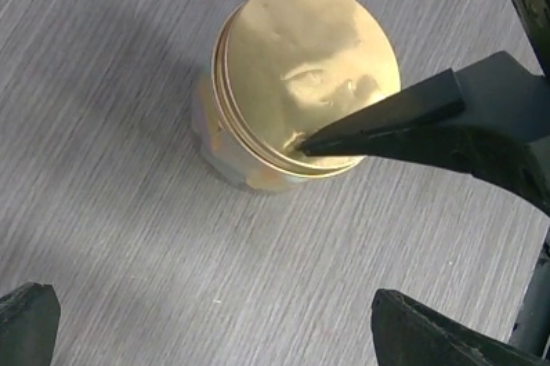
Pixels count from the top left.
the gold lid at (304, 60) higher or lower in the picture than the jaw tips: higher
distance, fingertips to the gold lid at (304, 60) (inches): 4.7
